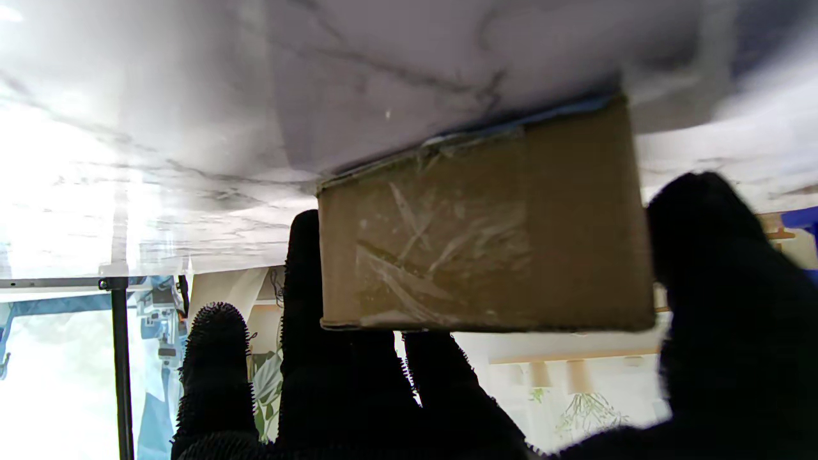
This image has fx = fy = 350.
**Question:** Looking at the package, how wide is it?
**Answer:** roughly 4.0 centimeters

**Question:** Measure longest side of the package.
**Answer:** roughly 7.1 centimeters

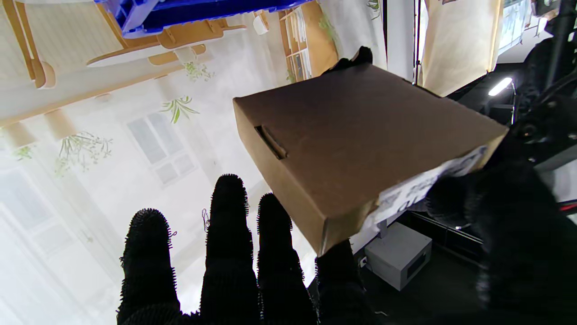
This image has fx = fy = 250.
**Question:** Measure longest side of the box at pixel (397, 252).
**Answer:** roughly 55.2 centimeters

